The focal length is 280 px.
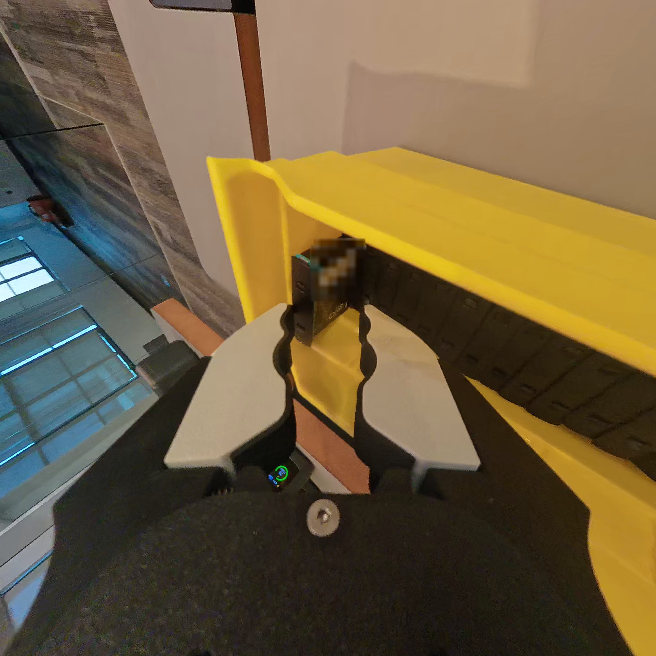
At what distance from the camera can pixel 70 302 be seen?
479.5cm

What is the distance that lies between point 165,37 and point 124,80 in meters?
1.902

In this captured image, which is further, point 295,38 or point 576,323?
point 295,38

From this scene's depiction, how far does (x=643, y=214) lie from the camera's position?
0.103 meters

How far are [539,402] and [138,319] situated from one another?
18.787 feet

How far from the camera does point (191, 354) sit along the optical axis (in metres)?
0.347

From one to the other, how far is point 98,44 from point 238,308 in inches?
62.70

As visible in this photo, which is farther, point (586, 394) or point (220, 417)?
point (586, 394)

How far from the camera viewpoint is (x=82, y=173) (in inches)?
114.61

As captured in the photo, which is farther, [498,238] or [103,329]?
[103,329]

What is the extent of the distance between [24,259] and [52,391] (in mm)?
2724

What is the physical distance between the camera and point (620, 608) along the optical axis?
10.3cm

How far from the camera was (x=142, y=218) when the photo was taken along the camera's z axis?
2.479 m

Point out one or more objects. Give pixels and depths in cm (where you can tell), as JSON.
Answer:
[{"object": "battery", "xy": [321, 305]}, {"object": "yellow bin", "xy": [461, 213], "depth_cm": 7.9}]

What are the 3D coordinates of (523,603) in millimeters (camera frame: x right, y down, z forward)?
(29, 40, 40)

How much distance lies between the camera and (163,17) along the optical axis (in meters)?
0.196

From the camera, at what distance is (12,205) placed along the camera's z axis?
4529 millimetres

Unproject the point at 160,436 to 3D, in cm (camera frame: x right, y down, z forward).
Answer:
(-4.0, 2.6, 6.6)
